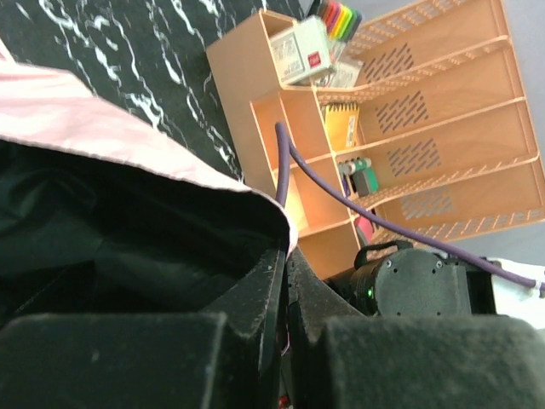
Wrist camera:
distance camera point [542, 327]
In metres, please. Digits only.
0.278
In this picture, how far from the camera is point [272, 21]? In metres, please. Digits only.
0.400
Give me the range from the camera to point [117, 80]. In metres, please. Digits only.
0.343
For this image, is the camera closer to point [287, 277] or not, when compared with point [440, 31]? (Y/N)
Y
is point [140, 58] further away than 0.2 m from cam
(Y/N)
Y
